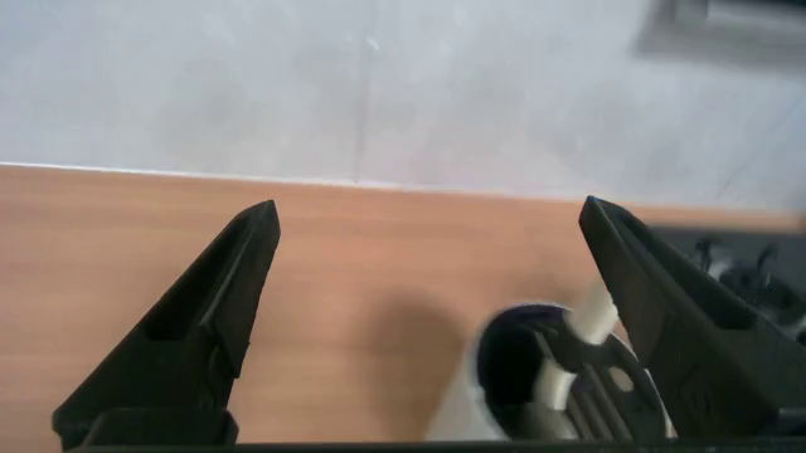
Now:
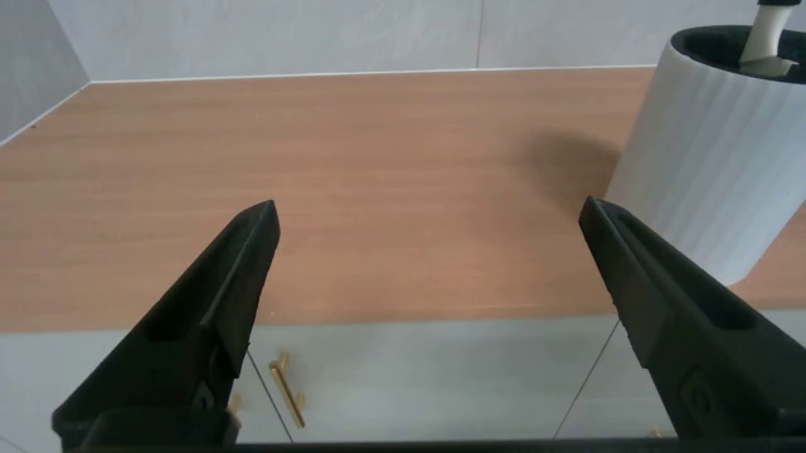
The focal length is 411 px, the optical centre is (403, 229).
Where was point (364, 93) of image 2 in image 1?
[219, 211]
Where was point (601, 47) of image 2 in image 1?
[482, 177]
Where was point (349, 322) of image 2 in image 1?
out of view
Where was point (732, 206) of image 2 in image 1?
out of view
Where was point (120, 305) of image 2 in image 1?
out of view
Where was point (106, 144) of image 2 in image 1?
out of view
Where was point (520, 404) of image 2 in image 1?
out of view
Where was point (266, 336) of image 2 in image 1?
out of view
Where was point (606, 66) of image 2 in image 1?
[487, 193]
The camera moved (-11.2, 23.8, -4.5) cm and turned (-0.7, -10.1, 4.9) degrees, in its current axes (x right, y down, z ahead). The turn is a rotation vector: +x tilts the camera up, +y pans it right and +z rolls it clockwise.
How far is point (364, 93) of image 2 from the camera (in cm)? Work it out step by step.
In image 1: (219, 211)
Lens distortion: small
With the camera's turn undone = (219, 211) rotated by (0.7, 10.1, -4.9) degrees = (299, 219)
Shift in y = 219 - 93 = 126 px
Pixels from centre = 219 - 229 = -10 px
Depth = (focal length * move down - pixels from centre * move ahead) / shift = (411 * 23.8 - (-10) * (-4.5)) / 126 = (9781.8 - 45) / 126 = 9736.8 / 126 = 77.3 cm
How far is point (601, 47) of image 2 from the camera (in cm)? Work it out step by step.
In image 1: (482, 177)
Lens distortion: small
With the camera's turn undone = (482, 177) rotated by (0.7, 10.1, -4.9) degrees = (555, 159)
Shift in y = 159 - 47 = 112 px
Pixels from centre = 159 - 229 = -70 px
Depth = (focal length * move down - pixels from centre * move ahead) / shift = (411 * 23.8 - (-70) * (-4.5)) / 112 = (9781.8 - 315) / 112 = 9466.8 / 112 = 84.5 cm
